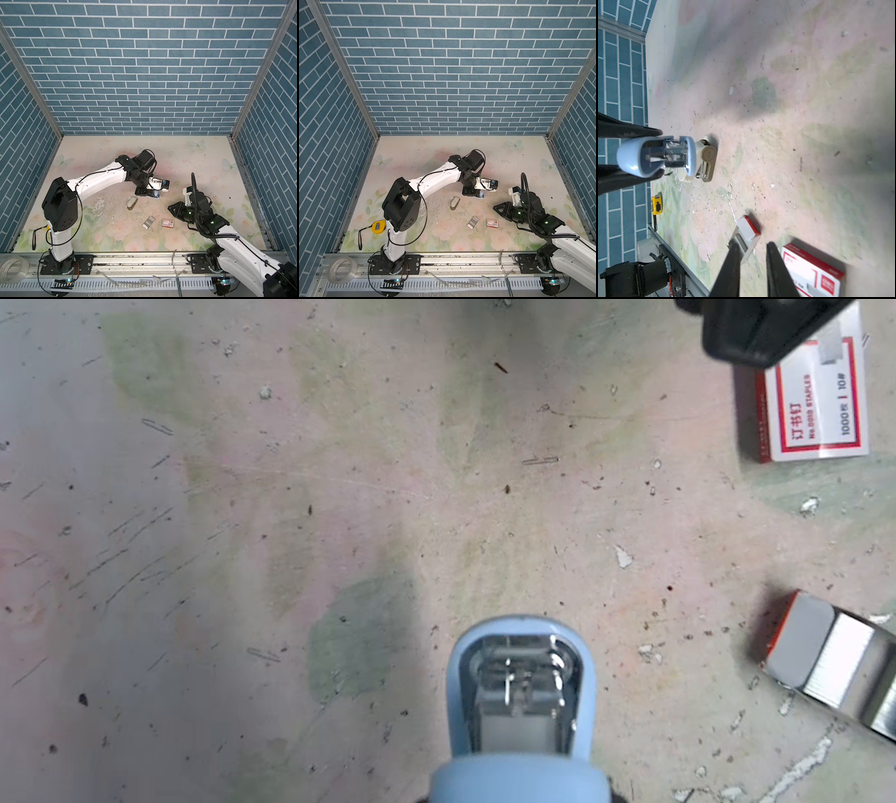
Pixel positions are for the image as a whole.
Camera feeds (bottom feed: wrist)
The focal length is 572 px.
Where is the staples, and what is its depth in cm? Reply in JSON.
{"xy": [841, 662], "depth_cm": 18.3}
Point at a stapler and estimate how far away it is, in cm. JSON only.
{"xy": [515, 729], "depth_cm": 9.3}
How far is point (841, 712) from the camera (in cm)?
18.9
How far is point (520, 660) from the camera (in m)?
0.100
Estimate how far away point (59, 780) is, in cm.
20.9
